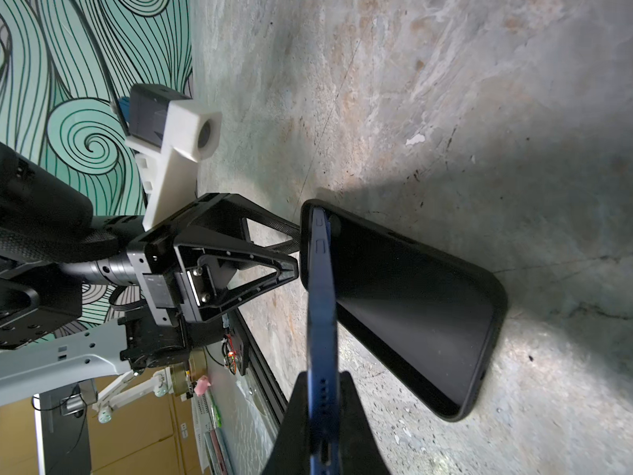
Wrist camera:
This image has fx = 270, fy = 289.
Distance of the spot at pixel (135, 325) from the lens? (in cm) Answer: Approximately 39.4 cm
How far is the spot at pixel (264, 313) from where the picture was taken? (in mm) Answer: Approximately 347 mm
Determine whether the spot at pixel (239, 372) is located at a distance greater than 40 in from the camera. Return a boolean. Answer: False
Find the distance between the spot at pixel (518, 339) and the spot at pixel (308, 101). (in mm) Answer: Approximately 195 mm
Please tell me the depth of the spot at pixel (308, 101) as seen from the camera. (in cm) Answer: Approximately 21.1 cm
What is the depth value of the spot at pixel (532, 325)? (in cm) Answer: Approximately 10.1 cm
